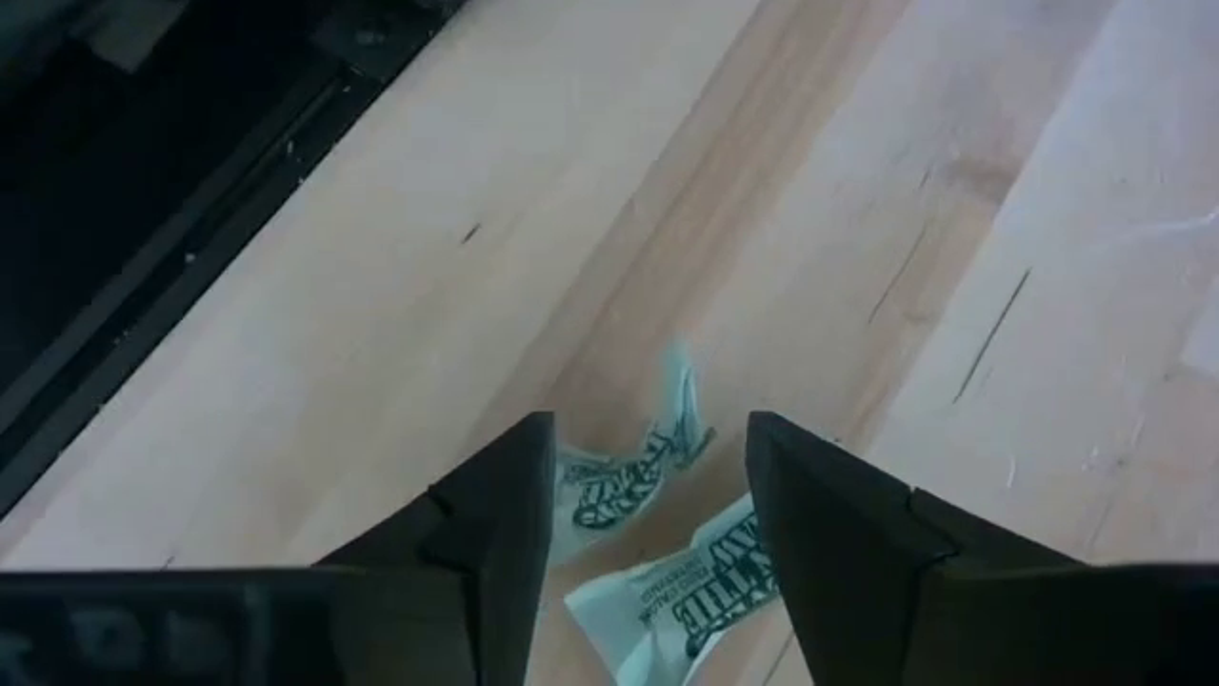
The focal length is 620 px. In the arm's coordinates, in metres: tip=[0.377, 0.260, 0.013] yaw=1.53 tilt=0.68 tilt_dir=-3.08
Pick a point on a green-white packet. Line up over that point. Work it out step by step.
Green-white packet: at (658, 610)
Spot straight below the gripper: (664, 457)
Offset right in the image: about -0.002 m
Offset up in the image: about -0.028 m
Image right, in the arm's axes = (cos(yaw), sin(yaw)) = (cos(1.53), sin(1.53)) = (0.041, 0.999)
Image up, in the arm's axes = (-sin(yaw), cos(yaw)) = (-0.999, 0.041)
Move = offset right * image right + offset up * image up = -0.002 * (0.041, 0.999) + (-0.028) * (-0.999, 0.041) = (0.028, -0.003) m
New position = tip + move = (0.377, 0.260) + (0.028, -0.003) = (0.405, 0.257) m
Length of the move = sqrt(0.028^2 + (-0.003)^2) = 0.028 m
Lined up before the move (within 0.02 m)? 0.028 >= 0.02, so no
